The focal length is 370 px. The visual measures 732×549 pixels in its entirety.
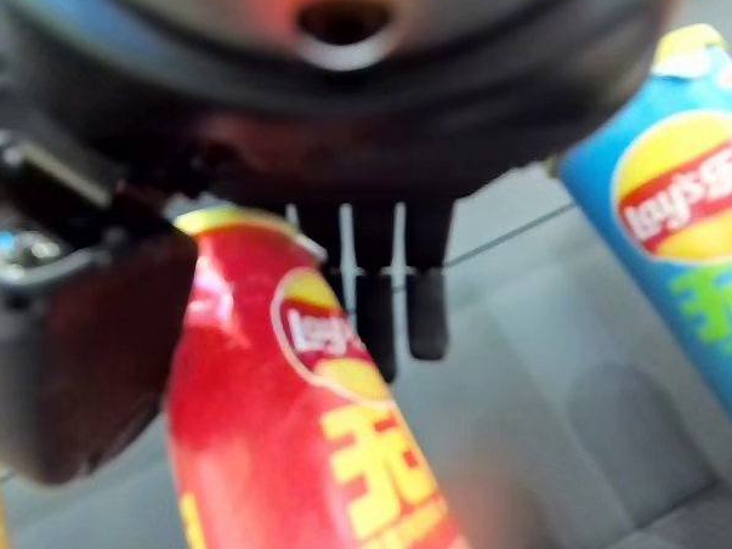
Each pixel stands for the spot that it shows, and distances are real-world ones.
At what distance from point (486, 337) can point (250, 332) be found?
22.3 centimetres

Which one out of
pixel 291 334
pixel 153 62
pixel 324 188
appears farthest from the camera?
pixel 291 334

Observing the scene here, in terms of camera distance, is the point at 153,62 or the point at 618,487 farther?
the point at 618,487

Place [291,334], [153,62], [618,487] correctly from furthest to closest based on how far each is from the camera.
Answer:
[618,487]
[291,334]
[153,62]

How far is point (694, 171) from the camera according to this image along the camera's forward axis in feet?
0.43

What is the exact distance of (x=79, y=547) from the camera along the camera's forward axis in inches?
9.88

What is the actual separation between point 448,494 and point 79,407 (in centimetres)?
23.1

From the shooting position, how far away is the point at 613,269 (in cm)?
28.0

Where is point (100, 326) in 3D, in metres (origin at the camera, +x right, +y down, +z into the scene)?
(-0.046, 0.009, 0.063)

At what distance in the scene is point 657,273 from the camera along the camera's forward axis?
14.3 centimetres

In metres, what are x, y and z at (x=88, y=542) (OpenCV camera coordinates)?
(-0.200, 0.193, 0.252)

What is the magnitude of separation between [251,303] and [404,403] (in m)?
0.20

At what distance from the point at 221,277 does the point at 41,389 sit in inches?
1.61

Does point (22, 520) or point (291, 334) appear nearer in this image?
point (291, 334)

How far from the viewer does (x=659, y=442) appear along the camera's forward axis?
0.23 metres

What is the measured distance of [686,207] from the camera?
13.3 centimetres

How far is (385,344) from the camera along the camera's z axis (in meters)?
0.13

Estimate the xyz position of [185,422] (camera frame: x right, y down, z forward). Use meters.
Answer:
(-0.040, 0.033, 0.080)

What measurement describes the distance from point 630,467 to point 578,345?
8.0cm

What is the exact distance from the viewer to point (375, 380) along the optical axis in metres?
0.10

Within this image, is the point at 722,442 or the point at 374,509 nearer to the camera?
the point at 374,509

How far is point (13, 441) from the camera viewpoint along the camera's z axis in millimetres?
73
